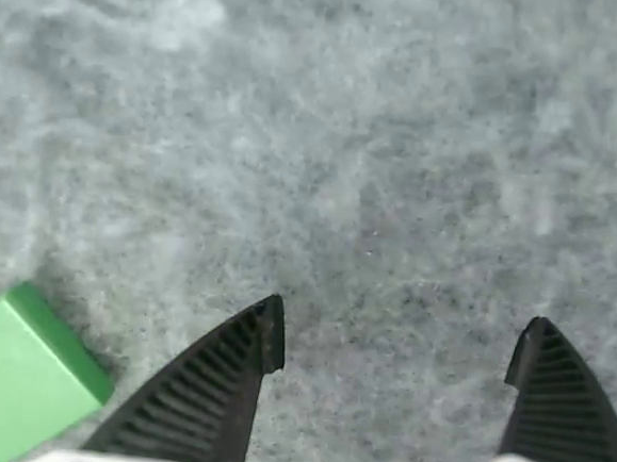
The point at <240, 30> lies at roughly 113 mm from the camera.
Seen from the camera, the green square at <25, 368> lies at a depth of 119 mm.
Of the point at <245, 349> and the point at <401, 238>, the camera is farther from the point at <401, 238>.
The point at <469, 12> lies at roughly 113 mm from the camera.
